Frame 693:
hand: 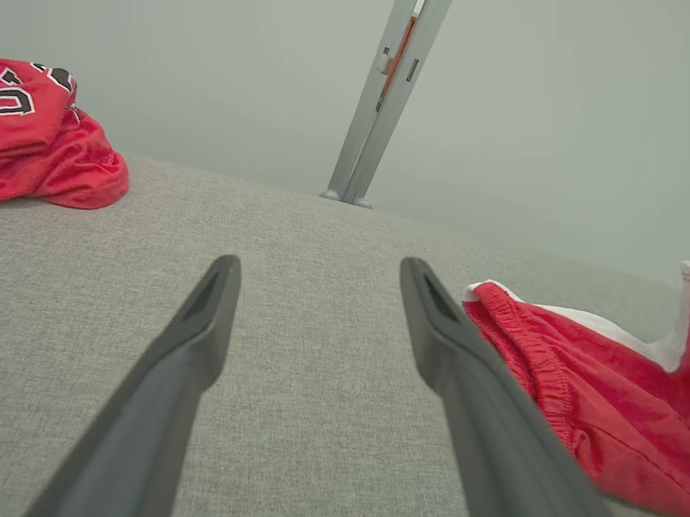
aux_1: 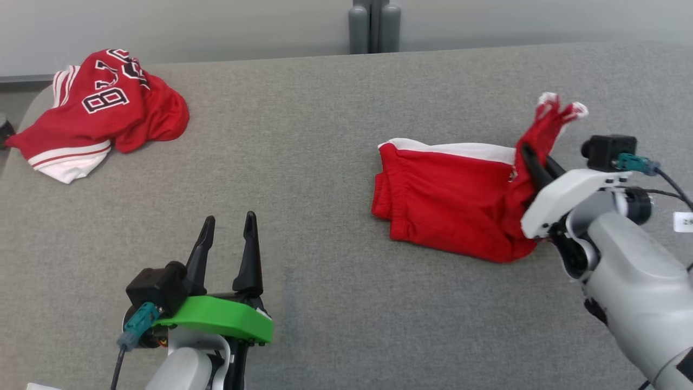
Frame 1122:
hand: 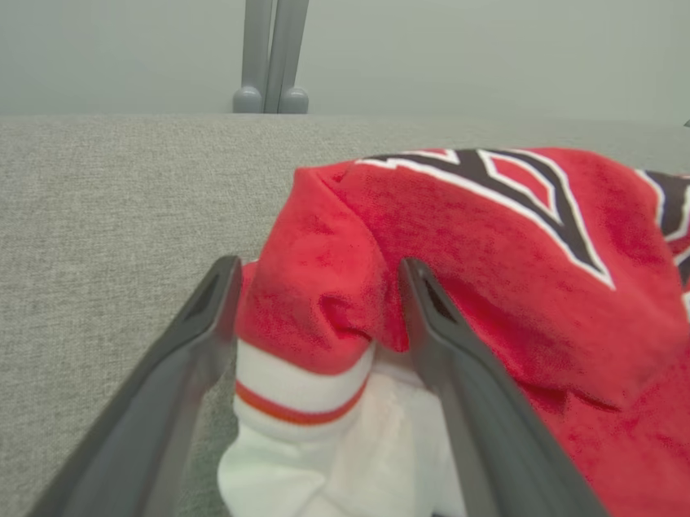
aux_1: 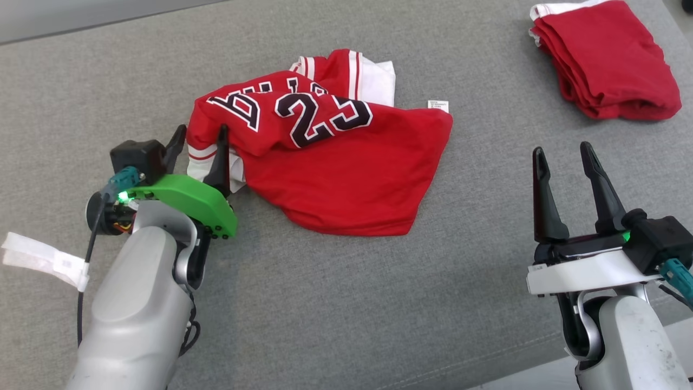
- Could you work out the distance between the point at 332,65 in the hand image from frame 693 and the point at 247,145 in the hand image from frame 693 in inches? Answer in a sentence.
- The segment joining the point at 332,65 in the hand image from frame 693 and the point at 247,145 in the hand image from frame 693 has a length of 7.7 inches.
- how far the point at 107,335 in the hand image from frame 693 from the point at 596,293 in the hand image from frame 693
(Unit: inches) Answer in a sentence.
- The segment joining the point at 107,335 in the hand image from frame 693 and the point at 596,293 in the hand image from frame 693 has a length of 19.6 inches.
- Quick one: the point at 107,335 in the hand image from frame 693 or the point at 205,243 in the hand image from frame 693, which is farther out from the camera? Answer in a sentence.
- Given the point at 205,243 in the hand image from frame 693 and the point at 107,335 in the hand image from frame 693, the farther one from the lens is the point at 205,243 in the hand image from frame 693.
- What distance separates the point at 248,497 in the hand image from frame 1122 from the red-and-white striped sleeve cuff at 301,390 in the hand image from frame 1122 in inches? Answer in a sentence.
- As the crow flies, the point at 248,497 in the hand image from frame 1122 to the red-and-white striped sleeve cuff at 301,390 in the hand image from frame 1122 is 1.1 inches.
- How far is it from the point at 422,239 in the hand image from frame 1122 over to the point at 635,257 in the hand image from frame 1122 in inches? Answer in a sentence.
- The real-world distance between the point at 422,239 in the hand image from frame 1122 and the point at 635,257 in the hand image from frame 1122 is approximately 2.0 inches.
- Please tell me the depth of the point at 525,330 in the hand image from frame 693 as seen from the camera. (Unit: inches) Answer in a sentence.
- The z-distance from the camera to the point at 525,330 in the hand image from frame 693 is 11.6 inches.
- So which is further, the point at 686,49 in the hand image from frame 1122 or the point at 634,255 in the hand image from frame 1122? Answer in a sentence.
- Comparing how far the point at 686,49 in the hand image from frame 1122 and the point at 634,255 in the hand image from frame 1122 are from the camera, the farther is the point at 686,49 in the hand image from frame 1122.
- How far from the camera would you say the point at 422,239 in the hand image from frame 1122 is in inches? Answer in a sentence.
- The point at 422,239 in the hand image from frame 1122 lies at roughly 3.7 inches from the camera.
